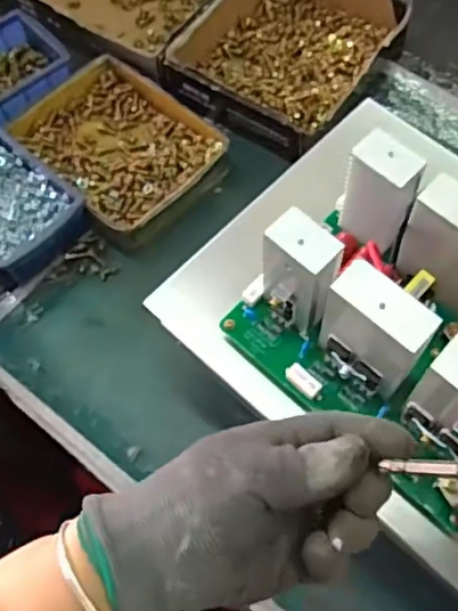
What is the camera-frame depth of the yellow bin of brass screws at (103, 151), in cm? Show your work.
Opposite edges: (61, 84), (185, 210)
Real size across the line of sight ≈ 17.2 cm
Apparent size = √((185 − 61)² + (210 − 84)²) = 177 px
Focal length ≈ 650 px
Distance from the camera = focal length × real size / apparent size = 650 × 17.2 / 177 = 63.2 cm
